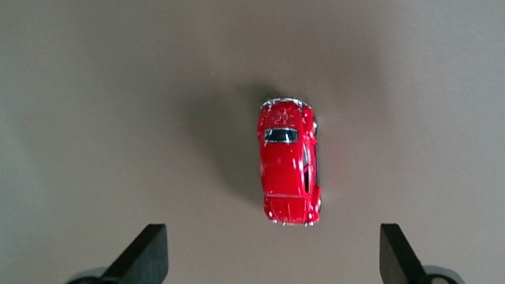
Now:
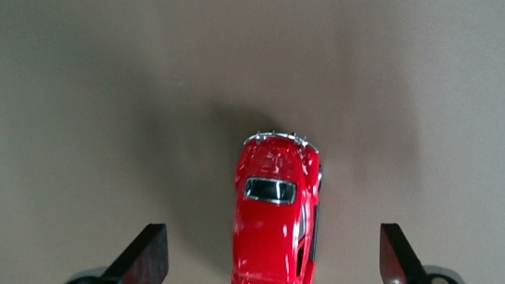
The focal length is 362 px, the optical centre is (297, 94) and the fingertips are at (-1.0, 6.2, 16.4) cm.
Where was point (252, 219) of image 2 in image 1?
[271, 157]
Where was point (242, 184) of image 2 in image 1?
[262, 136]
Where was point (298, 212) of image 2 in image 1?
[301, 147]
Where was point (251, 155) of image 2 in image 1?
[266, 116]
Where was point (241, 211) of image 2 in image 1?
[264, 155]
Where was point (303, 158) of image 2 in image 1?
[301, 113]
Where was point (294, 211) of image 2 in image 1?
[298, 147]
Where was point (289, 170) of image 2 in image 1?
[292, 121]
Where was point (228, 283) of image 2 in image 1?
[262, 209]
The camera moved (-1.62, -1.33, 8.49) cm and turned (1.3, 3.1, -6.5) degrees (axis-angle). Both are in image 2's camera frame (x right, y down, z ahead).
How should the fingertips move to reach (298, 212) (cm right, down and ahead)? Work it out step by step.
In image 1: (301, 147)
Lens distortion: small
Without the rotation = (301, 147) rotated by (-1.3, -3.1, 6.5) degrees = (275, 154)
Parallax in y = 154 - 212 = -58 px
Pixels from centre = 154 - 94 = 60 px
Depth = (focal length * move down - pixels from centre * move ahead) / parallax = (362 * (-1.33) - 60 * 8.49) / (-58) = (-481.46 - 509.4) / (-58) = -990.86 / (-58) = 17.1 cm
Right of the camera = (x - centre x) * depth / focal length = (298 - 297) * 17.1 / 362 = 0.0 cm
Down from the camera = (y - centre y) * depth / focal length = (212 - 94) * 17.1 / 362 = 5.6 cm
Offset = (right, down, depth) - fingertips = (0.0, 5.6, 17.1) - (-1.0, 6.2, 16.4) = (1.0, -0.6, 0.7) cm
Between the fingers? maybe
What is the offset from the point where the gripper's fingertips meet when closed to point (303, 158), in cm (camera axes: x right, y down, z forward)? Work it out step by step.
In image 1: (301, 113)
Lens distortion: small
Without the rotation = (301, 113) rotated by (-1.3, -3.1, 6.5) degrees = (279, 120)
Parallax in y = 120 - 158 = -38 px
Pixels from centre = 120 - 94 = 26 px
Depth = (focal length * move down - pixels from centre * move ahead) / parallax = (362 * (-1.33) - 26 * 8.49) / (-38) = (-481.46 - 220.74) / (-38) = -702.2 / (-38) = 18.5 cm
Right of the camera = (x - centre x) * depth / focal length = (303 - 297) * 18.5 / 362 = 0.3 cm
Down from the camera = (y - centre y) * depth / focal length = (158 - 94) * 18.5 / 362 = 3.3 cm
Offset = (right, down, depth) - fingertips = (0.3, 3.3, 18.5) - (-1.0, 6.2, 16.4) = (1.3, -2.9, 2.1) cm
Between the fingers? no
